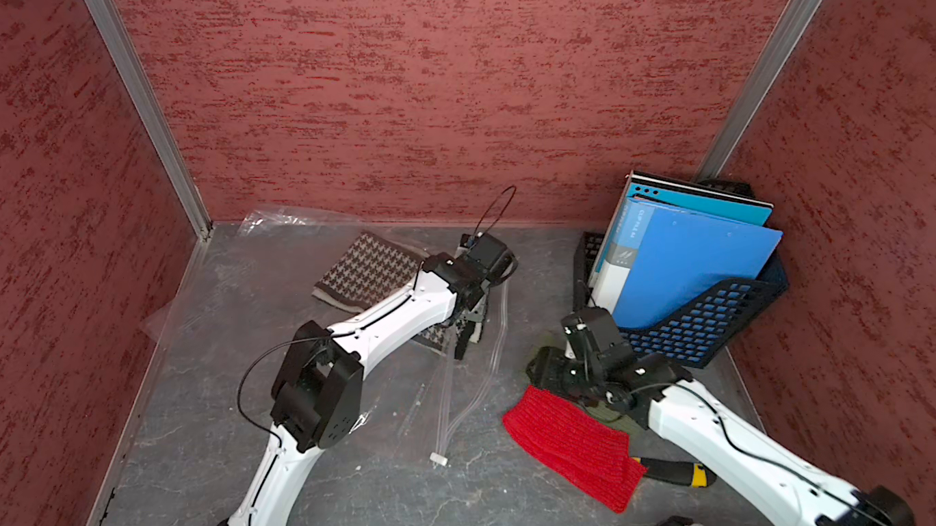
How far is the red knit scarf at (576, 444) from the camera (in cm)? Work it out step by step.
True size ≈ 12.3 cm
Edge pixels: (556, 471), (595, 417)
Size in pixels = √((595 - 556)² + (471 - 417)²) = 67 px
Focal length ≈ 500 px
Depth = focal length × true size / size in pixels = 500 × 12.3 / 67 = 91.8 cm
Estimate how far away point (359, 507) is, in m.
0.82
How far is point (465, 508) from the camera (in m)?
0.82
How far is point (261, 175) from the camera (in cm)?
115.2
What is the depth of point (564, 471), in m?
0.84
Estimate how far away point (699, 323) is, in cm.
88.8
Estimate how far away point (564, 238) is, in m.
1.22
